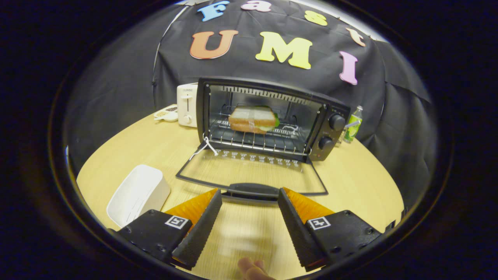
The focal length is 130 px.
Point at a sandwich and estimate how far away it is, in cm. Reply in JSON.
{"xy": [251, 119], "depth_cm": 25.1}
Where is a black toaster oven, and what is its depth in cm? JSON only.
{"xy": [312, 115], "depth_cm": 25.5}
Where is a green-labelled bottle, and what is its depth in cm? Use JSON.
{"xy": [356, 116], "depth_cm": 39.8}
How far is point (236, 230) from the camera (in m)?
0.126
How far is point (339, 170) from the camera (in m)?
0.286
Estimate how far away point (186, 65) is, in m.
0.550
